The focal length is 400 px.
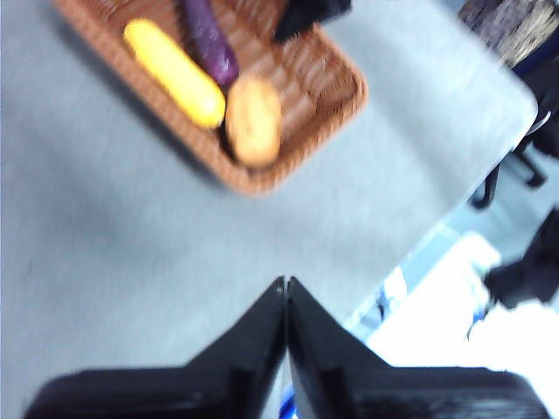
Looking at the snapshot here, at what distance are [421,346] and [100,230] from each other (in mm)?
383

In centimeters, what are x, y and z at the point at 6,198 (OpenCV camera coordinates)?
(-27.4, -1.1, 39.0)

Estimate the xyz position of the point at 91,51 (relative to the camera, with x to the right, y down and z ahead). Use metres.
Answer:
(-0.240, -0.195, 0.491)

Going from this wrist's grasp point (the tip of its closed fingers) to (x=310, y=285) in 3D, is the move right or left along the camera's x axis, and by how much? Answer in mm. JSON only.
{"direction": "right", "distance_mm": 28}

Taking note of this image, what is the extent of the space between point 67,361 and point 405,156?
0.489m

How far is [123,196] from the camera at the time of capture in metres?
0.427

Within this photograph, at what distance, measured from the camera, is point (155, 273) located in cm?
40.5

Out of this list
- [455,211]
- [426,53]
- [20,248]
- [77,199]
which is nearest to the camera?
[20,248]

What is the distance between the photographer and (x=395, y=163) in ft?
1.892

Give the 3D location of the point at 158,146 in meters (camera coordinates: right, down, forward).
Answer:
(-0.149, -0.075, 0.465)

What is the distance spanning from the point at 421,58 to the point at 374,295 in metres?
0.452

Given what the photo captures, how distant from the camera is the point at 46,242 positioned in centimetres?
38.5

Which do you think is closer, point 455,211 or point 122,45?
point 122,45

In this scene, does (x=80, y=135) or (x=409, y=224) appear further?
(x=409, y=224)

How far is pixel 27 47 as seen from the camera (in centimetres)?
46.6

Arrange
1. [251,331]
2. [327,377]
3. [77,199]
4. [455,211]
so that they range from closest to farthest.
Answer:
[327,377] → [251,331] → [77,199] → [455,211]

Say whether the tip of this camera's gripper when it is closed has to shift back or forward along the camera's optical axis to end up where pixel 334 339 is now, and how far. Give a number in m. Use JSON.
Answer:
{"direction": "back", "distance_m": 0.044}

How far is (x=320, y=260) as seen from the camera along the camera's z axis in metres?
0.472

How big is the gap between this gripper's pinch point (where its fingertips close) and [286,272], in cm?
32.2

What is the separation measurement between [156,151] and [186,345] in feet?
0.723

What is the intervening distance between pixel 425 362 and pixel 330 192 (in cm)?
23.3

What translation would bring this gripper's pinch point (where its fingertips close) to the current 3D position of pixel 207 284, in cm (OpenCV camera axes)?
(-8.3, 5.1, 28.5)

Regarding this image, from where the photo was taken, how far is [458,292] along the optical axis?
517mm

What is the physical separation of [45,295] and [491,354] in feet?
1.646

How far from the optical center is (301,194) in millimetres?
502

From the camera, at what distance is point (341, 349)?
8.4cm

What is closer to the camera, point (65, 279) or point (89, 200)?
point (65, 279)
